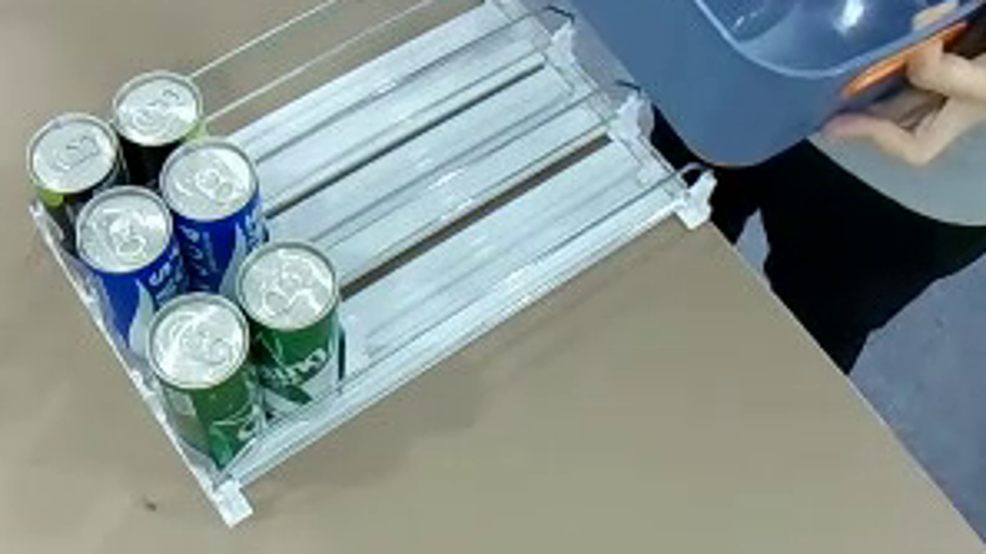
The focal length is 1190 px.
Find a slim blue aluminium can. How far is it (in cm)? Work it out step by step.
Location: (124, 230)
Edges: (99, 279), (180, 260)
Size in the image = sqrt((180 - 99)**2 + (279 - 260)**2) = 83 px
Actual size ~ 4.3 cm
Distance = focal length * actual size / size in the image = 1190 * 4.3 / 83 = 61.7 cm
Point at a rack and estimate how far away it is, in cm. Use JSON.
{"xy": [426, 131], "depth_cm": 80.1}
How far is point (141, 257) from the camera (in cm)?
59.4
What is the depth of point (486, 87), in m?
0.82
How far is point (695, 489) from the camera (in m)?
0.72
